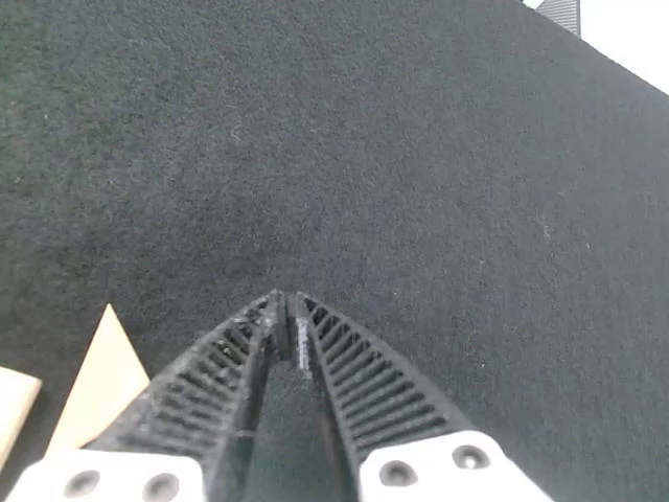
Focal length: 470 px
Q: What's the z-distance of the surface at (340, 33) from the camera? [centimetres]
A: Maybe 24.5 cm.
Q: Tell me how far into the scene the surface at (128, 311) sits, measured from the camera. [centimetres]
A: It's roughly 16.2 cm from the lens.
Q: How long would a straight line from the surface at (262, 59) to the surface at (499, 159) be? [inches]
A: Straight line: 5.2 in.
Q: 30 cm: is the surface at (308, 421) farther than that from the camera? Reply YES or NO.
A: NO
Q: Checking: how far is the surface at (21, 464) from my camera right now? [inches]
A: I'd say 5.4 in.
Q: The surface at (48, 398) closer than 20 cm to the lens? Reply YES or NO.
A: YES
